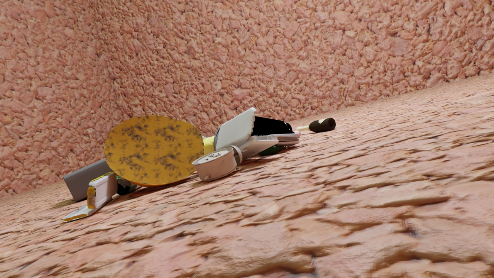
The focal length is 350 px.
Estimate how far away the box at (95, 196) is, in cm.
86.3
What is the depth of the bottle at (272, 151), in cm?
102.7
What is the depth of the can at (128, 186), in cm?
101.9
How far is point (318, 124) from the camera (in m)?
1.35
